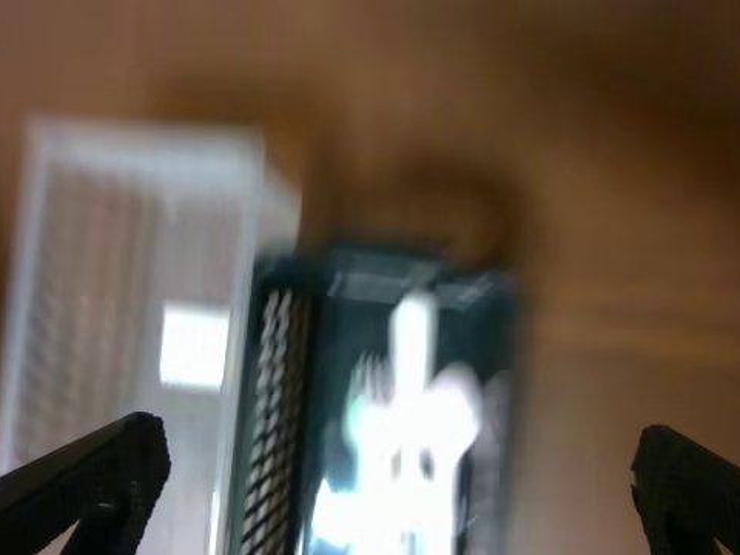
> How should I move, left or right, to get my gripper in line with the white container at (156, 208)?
Left
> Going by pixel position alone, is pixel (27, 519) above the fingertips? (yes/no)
No
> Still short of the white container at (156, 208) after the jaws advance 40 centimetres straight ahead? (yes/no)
No
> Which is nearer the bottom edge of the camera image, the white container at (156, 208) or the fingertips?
The fingertips
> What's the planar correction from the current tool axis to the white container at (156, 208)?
Left 16.7 centimetres, then down 3.0 centimetres
